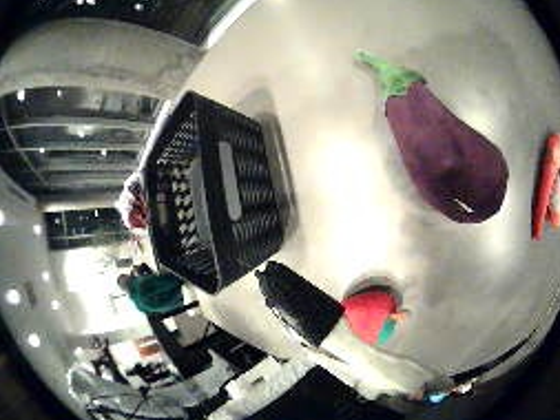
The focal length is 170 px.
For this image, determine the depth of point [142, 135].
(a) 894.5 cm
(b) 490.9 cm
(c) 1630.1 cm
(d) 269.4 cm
d
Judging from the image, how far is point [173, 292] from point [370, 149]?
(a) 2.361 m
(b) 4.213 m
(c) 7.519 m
a
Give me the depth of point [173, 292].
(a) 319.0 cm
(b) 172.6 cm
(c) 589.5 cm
b
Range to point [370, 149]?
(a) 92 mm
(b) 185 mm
b
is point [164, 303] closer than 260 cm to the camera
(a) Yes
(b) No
a
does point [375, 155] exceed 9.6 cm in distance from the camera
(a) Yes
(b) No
a
